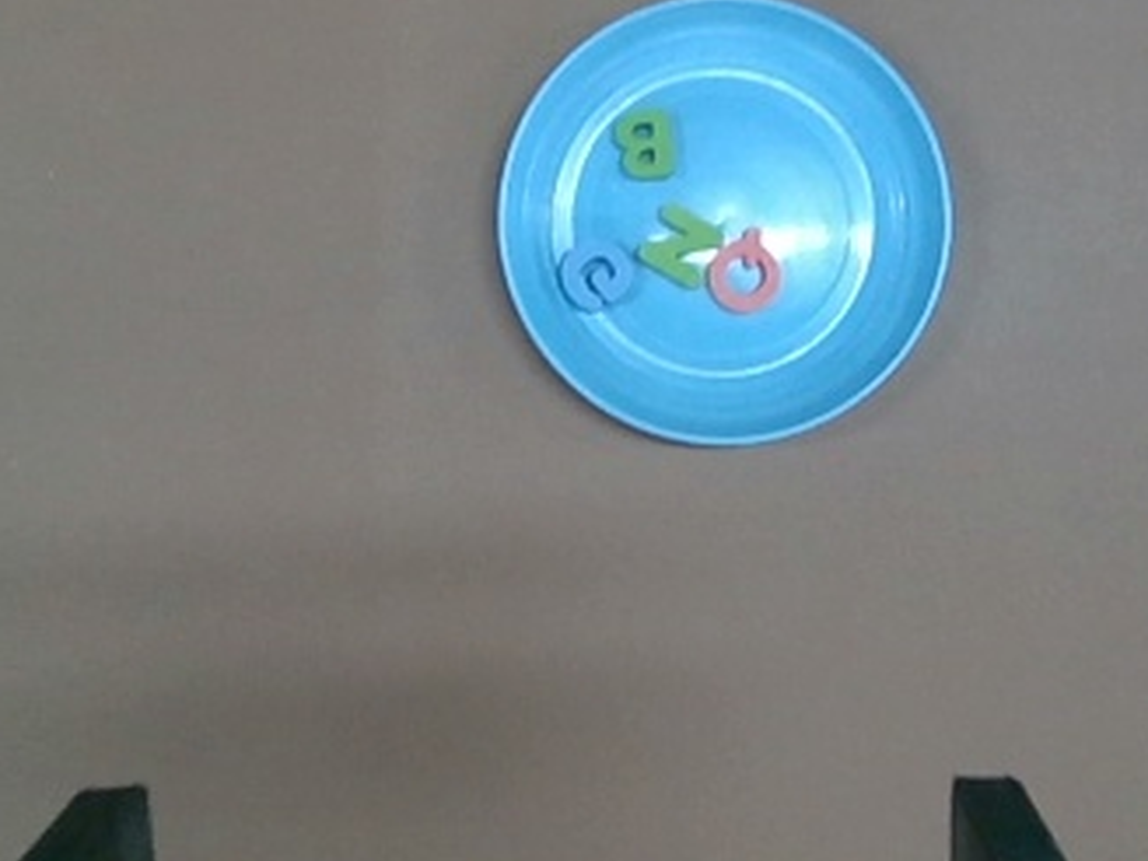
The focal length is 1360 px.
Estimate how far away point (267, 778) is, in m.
0.605
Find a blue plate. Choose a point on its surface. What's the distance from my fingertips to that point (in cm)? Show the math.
Where the fingertips would meet: pixel (552, 803), depth ≈ 16.4 cm
Blue plate: pixel (859, 148), depth ≈ 60.8 cm
Forward = object depth − fingertip depth = 60.8 − 16.4 = 44.4 cm
Right of the fingertips ≈ 10.8 cm
Down from the fingertips ≈ -13.2 cm
Distance = √(forward² + right² + down²) = √(44.4² + 10.8² + (-13.2)²) = 47.6 cm
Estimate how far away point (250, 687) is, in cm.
60.7
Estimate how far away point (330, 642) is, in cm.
60.8
